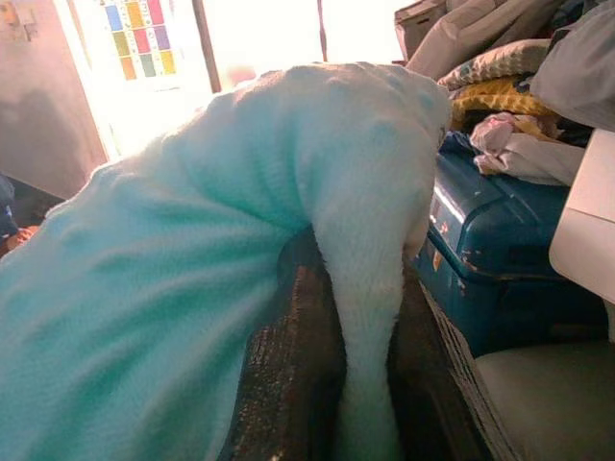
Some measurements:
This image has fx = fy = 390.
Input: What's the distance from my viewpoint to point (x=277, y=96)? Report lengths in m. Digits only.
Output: 0.109
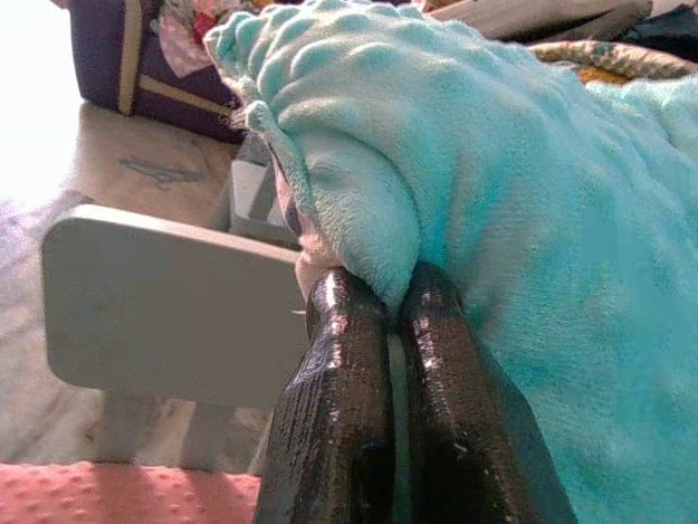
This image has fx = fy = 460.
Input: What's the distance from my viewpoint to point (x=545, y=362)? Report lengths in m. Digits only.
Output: 0.095
